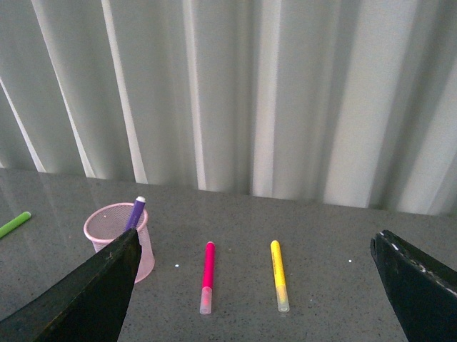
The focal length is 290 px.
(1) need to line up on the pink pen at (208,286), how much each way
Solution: left 40 mm / down 289 mm
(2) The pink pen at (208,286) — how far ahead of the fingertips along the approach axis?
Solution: 209 mm
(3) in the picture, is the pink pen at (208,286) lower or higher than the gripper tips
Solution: lower
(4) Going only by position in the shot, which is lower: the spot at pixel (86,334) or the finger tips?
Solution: the spot at pixel (86,334)
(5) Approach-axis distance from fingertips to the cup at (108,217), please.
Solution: 270 mm
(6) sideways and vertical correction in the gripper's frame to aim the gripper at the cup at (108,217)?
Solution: left 196 mm / down 209 mm
